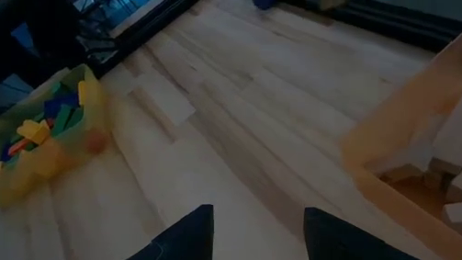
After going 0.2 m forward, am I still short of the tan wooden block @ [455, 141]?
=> no
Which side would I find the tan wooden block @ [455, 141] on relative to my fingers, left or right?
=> To bring the tool in line with the tan wooden block @ [455, 141], nudge it right.
